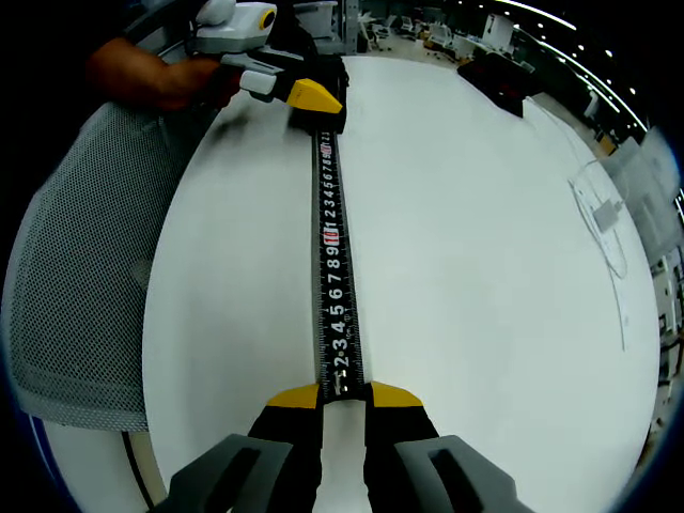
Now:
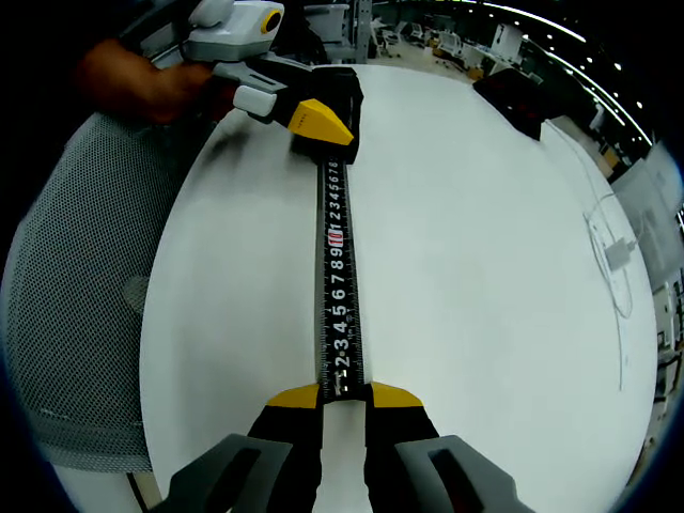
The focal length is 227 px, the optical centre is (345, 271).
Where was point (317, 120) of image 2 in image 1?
[311, 94]
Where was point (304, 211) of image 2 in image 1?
[300, 175]
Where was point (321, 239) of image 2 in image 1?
[315, 194]
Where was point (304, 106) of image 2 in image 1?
[299, 83]
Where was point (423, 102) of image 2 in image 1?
[409, 87]
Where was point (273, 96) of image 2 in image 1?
[273, 77]
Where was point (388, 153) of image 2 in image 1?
[375, 128]
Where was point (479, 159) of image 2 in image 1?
[461, 133]
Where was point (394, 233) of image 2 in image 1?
[382, 190]
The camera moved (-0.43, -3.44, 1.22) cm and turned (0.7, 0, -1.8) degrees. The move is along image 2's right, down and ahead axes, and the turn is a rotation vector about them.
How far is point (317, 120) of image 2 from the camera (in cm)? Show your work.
In image 1: (311, 94)
Lens distortion: too large to triangulate
Depth ≈ 14.0 cm
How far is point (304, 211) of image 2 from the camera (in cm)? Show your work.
In image 1: (300, 175)
Lens distortion: too large to triangulate
Depth ≈ 16.8 cm
